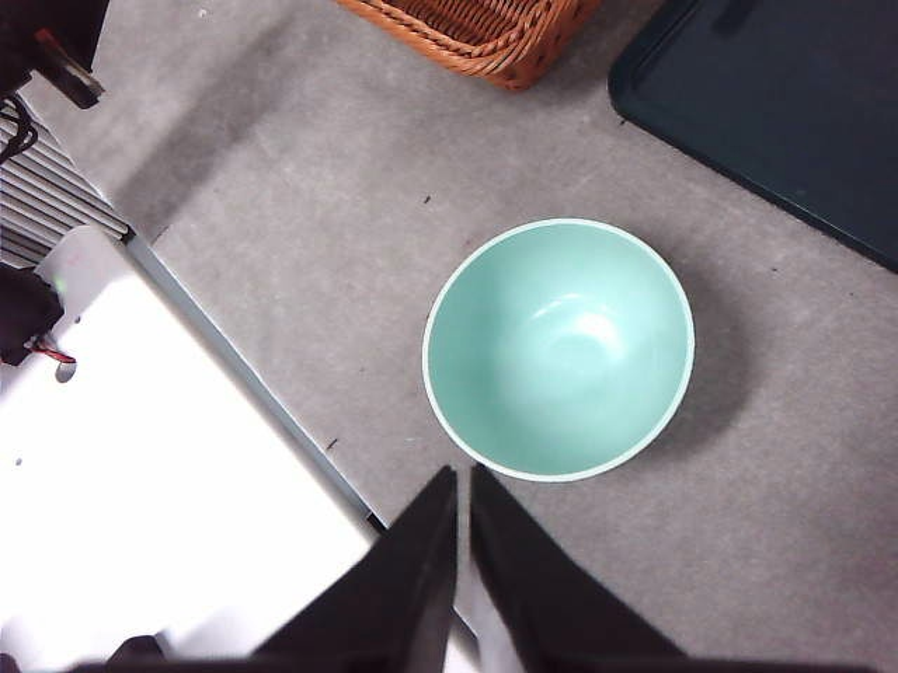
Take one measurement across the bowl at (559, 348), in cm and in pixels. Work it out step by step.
Real size ≈ 12.2 cm
Edge pixels: (421, 351), (695, 351)
Apparent size = 695 - 421 = 274 px
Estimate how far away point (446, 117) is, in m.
0.404
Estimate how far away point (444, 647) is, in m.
0.103
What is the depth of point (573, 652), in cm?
6.6
